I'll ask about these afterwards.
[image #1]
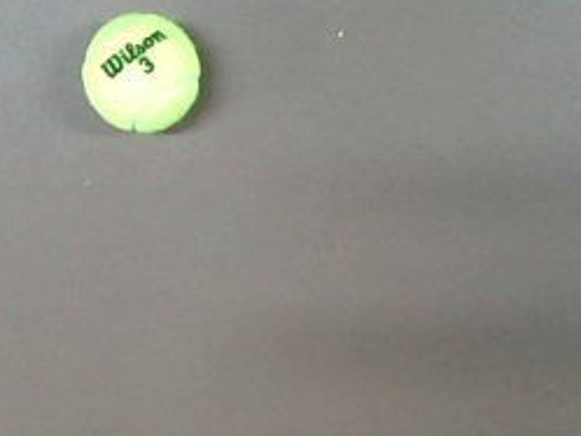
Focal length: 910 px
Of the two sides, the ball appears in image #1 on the left.
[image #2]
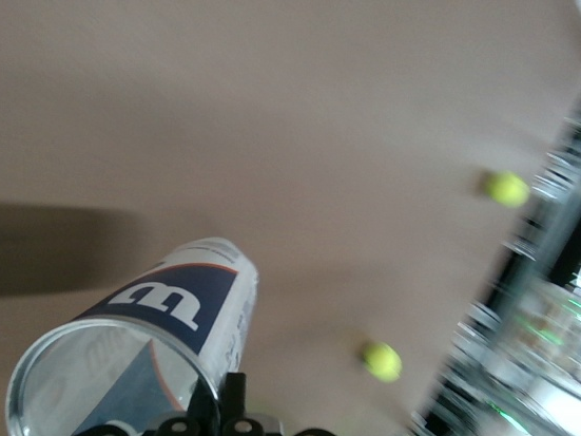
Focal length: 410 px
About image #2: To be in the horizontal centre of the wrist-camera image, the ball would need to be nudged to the left.
